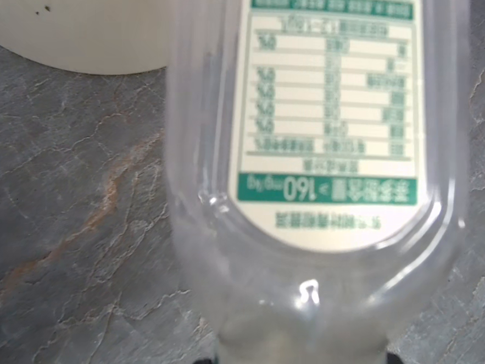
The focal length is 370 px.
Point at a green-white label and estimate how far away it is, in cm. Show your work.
Location: (329, 160)
Edge pixels: (239, 48), (421, 48)
Span in pixels = 421 - 239 = 182 px
Real span ≈ 3.1 cm
Distance = focal length · real span / span in pixels = 370 · 3.1 / 182 = 6.3 cm
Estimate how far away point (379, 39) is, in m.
0.063
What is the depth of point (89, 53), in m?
0.229
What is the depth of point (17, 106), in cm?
23.4
